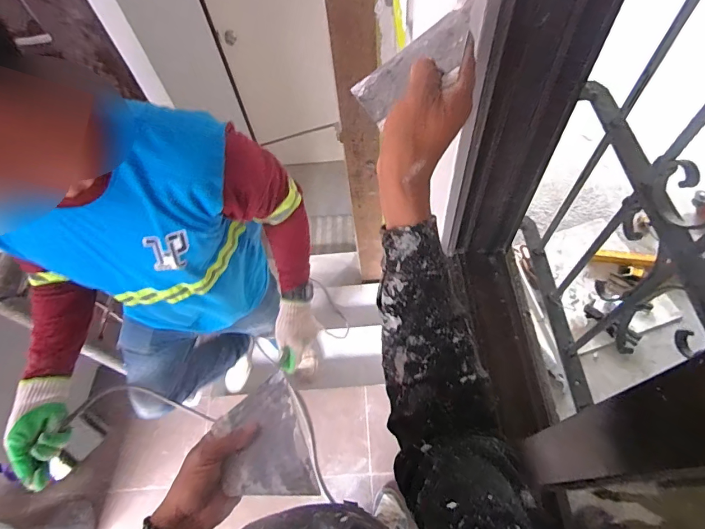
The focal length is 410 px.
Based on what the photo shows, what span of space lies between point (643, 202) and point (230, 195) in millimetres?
571

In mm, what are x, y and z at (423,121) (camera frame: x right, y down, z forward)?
(56, -112, 318)

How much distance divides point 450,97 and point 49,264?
763 mm

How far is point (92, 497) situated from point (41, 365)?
44.07 inches

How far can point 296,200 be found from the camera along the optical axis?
2.665ft

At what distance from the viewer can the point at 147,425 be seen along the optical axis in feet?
5.260

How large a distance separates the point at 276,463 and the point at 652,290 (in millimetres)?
505

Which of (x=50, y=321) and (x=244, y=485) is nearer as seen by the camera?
(x=244, y=485)

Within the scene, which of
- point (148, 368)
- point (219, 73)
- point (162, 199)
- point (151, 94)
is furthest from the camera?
point (219, 73)

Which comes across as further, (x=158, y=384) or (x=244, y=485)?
(x=158, y=384)

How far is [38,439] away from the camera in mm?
744

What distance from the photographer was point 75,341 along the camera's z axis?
834 mm

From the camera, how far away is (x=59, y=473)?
0.864 meters

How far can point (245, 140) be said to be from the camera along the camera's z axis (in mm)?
658

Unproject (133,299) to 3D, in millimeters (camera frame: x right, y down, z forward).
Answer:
(-435, 69, 807)

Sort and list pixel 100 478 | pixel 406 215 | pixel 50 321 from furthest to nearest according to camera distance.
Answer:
pixel 100 478, pixel 50 321, pixel 406 215

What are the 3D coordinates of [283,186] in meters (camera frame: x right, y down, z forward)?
(-0.130, -0.148, 0.770)

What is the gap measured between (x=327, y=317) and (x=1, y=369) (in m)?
1.430

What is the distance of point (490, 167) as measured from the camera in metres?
0.511

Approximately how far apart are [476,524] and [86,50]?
4.706 ft

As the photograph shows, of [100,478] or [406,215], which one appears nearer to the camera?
[406,215]

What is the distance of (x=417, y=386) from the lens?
35.9cm

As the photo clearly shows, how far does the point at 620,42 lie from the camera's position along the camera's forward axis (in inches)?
22.87
